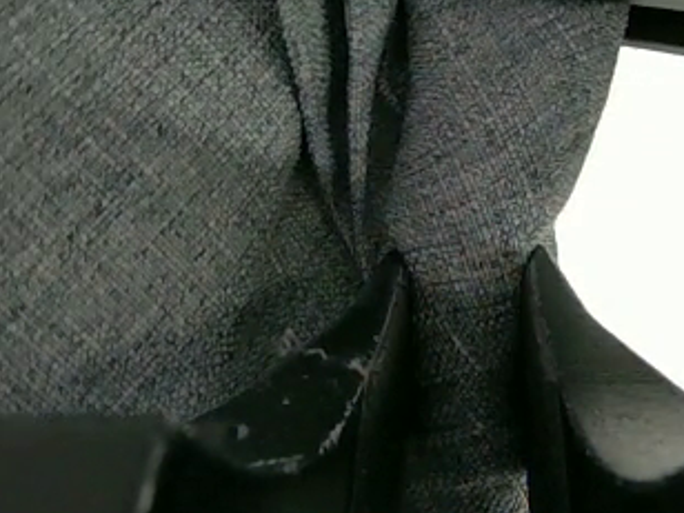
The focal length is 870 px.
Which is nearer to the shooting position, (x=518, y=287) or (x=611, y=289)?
(x=518, y=287)

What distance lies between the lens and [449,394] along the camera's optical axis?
14.0 centimetres

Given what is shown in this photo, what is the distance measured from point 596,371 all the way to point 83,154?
7.9 cm

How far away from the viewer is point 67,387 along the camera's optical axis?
133mm

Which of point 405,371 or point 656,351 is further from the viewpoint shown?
point 656,351

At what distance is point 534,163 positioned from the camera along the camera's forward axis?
0.451 ft

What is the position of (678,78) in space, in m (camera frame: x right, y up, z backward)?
(0.087, 0.046, -0.213)

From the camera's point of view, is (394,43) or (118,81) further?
(394,43)

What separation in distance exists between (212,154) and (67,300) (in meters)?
0.030

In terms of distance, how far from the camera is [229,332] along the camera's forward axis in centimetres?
14.6

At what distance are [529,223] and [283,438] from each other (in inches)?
2.77

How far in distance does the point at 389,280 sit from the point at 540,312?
0.026 metres

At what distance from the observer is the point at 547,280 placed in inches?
5.09

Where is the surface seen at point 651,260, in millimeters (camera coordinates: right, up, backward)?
(77, -2, -210)

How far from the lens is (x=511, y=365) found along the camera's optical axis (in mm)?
139

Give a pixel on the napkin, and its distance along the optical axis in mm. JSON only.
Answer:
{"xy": [14, 69], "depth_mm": 126}

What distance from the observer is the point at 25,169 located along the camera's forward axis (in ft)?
0.416

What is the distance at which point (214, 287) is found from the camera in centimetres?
14.3
